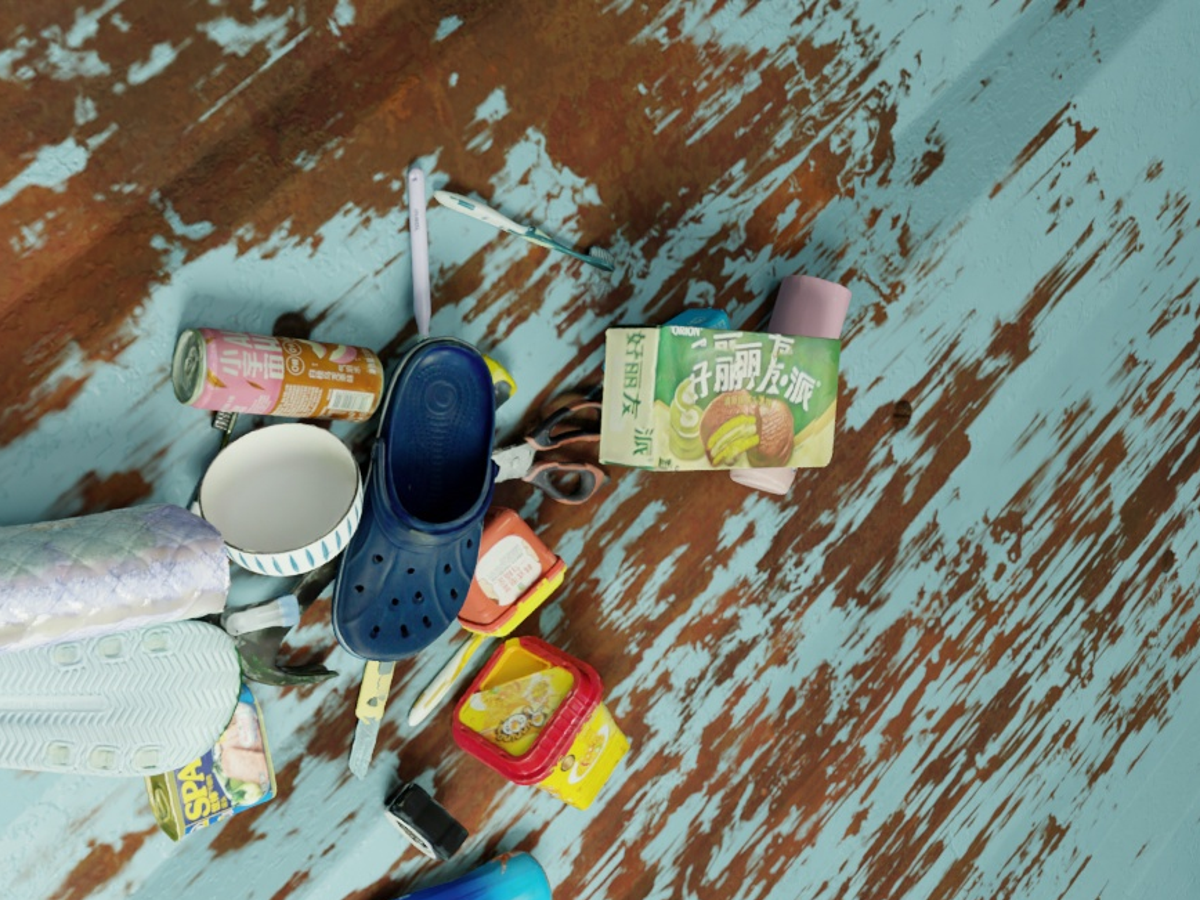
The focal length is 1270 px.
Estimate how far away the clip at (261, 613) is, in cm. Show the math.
Opposite edges: (225, 630), (300, 606)
Real span parallel to the image plane: about 5.8 cm
Apparent span = sqrt((300 - 225)^2 + (630 - 606)^2) = 79 px
Distance = focal length * real span / apparent span = 1270 * 5.8 / 79 = 93.2 cm
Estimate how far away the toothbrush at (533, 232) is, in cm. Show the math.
Opposite edges: (434, 192), (613, 268)
Real span parallel to the image plane: about 15.9 cm
Apparent span = sqrt((613 - 434)^2 + (268 - 192)^2) = 194 px
Distance = focal length * real span / apparent span = 1270 * 15.9 / 194 = 104.1 cm
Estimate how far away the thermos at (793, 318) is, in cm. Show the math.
Opposite edges: (819, 278), (756, 490)
Real span parallel to the image plane: about 20.9 cm
Apparent span = sqrt((819 - 756)^2 + (490 - 278)^2) = 221 px
Distance = focal length * real span / apparent span = 1270 * 20.9 / 221 = 120.1 cm
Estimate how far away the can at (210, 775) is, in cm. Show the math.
Opposite edges: (157, 825), (264, 723)
Real span parallel to the image plane: about 11.0 cm
Apparent span = sqrt((264 - 157)^2 + (825 - 723)^2) = 148 px
Distance = focal length * real span / apparent span = 1270 * 11.0 / 148 = 94.4 cm
